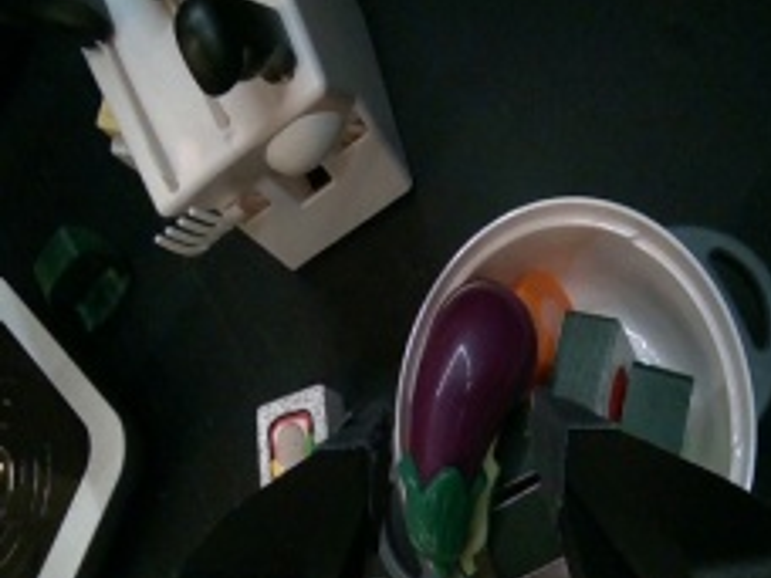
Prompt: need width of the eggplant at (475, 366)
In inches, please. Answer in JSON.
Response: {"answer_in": 1.2}

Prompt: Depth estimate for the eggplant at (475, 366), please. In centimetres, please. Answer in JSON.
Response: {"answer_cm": 17.1}

